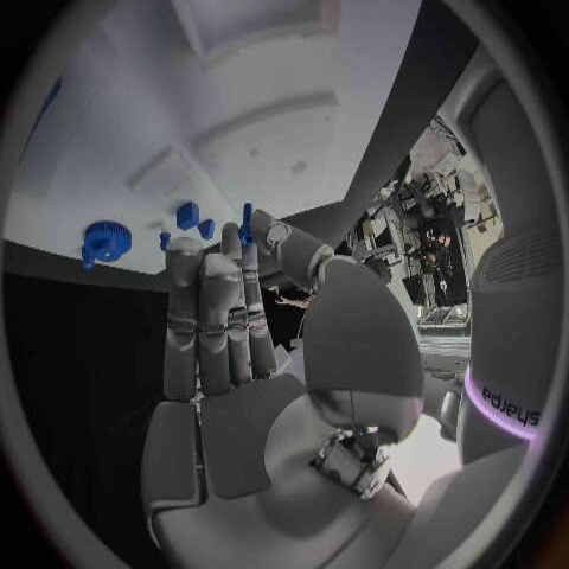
How far away does point (203, 202) sit from the point where this was shot? Use a full sentence.
The picture puts point (203, 202) at a depth of 15.7 centimeters.
In this photo, does point (171, 158) lie less than 21 centimeters from the point the shot was taken from?
yes
Please report the distance between the lens and point (286, 204). Use a full sentence.
The depth at point (286, 204) is 22.2 centimeters.
Please compute the straight-line distance between point (171, 158) and point (203, 202). Use a full sentence.
distance from point (171, 158) to point (203, 202) is roughly 6.3 centimeters
Say how far point (326, 236) is from point (298, 185). Use a full sentence.
The distance separating point (326, 236) and point (298, 185) is roughly 27.3 centimeters.
From this vantage point, how far off is point (268, 108)? Use a full sentence.
The depth at point (268, 108) is 8.7 centimeters.
Estimate the camera's range to point (326, 236). Use a full sentence.
Along the camera's viewing axis, point (326, 236) is 43.6 centimeters out.
Give an estimate of the distance between point (286, 204) and point (268, 108). Use a full sentence.
The segment joining point (286, 204) and point (268, 108) has a length of 13.6 centimeters.
